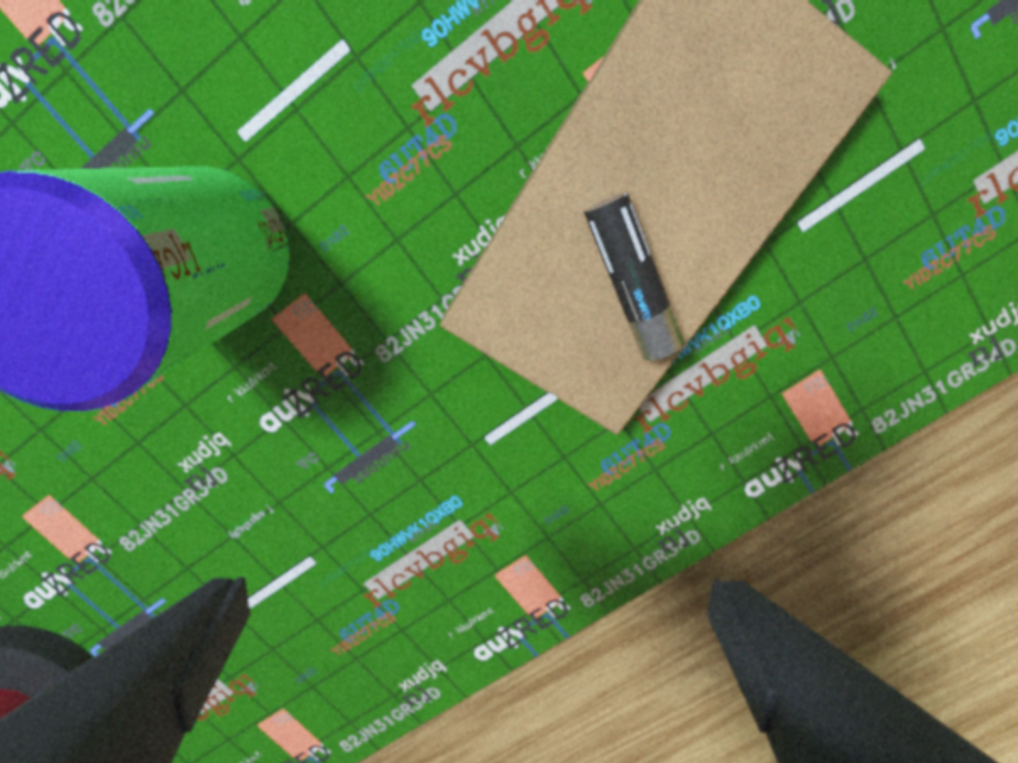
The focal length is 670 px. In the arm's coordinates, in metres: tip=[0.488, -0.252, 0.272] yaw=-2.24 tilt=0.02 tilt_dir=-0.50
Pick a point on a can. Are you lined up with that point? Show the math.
Can: at (109, 276)
Where the gripper would land: (488, 349)
Error right in the picture ≈ -0.099 m
Error up in the picture ≈ 0.052 m
Picture right, in the arm's axes = (cos(yaw), sin(yaw)) = (cos(-2.24), sin(-2.24)) = (-0.620, -0.784)
Picture up, in the arm's axes = (-sin(yaw), cos(yaw)) = (0.784, -0.620)
Move = error right · picture right + error up · picture up = -0.099 · (-0.620, -0.784) + 0.052 · (0.784, -0.620) = (0.102, 0.045) m
Target = tip + move = (0.488, -0.252) + (0.102, 0.045) = (0.590, -0.207) m
Distance to move = √(0.102² + 0.045²) = 0.111 m
Lined up (within 0.02 m)? 0.111 ≥ 0.02, so no
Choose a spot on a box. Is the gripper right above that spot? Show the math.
Box: at (690, 173)
Where the gripper would land: (488, 349)
Error right in the picture ≈ 0.080 m
Error up in the picture ≈ 0.078 m
Picture right, in the arm's axes = (cos(yaw), sin(yaw)) = (cos(-2.24), sin(-2.24)) = (-0.620, -0.784)
Picture up, in the arm's axes = (-sin(yaw), cos(yaw)) = (0.784, -0.620)
Move = error right · picture right + error up · picture up = 0.080 · (-0.620, -0.784) + 0.078 · (0.784, -0.620) = (0.012, -0.111) m
Target = tip + move = (0.488, -0.252) + (0.012, -0.111) = (0.500, -0.363) m
Distance to move = √(0.012² + (-0.111)²) = 0.112 m
Lined up (within 0.02 m)? 0.112 ≥ 0.02, so no
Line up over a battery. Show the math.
Battery: at (634, 276)
Where the gripper would land: (488, 349)
Error right in the picture ≈ 0.057 m
Error up in the picture ≈ 0.041 m
Picture right, in the arm's axes = (cos(yaw), sin(yaw)) = (cos(-2.24), sin(-2.24)) = (-0.620, -0.784)
Picture up, in the arm's axes = (-sin(yaw), cos(yaw)) = (0.784, -0.620)
Move = error right · picture right + error up · picture up = 0.057 · (-0.620, -0.784) + 0.041 · (0.784, -0.620) = (-0.003, -0.070) m
Target = tip + move = (0.488, -0.252) + (-0.003, -0.070) = (0.485, -0.322) m
Distance to move = √((-0.003)² + (-0.070)²) = 0.070 m
Lined up to begin with (within 0.02 m)? 0.070 ≥ 0.02, so no
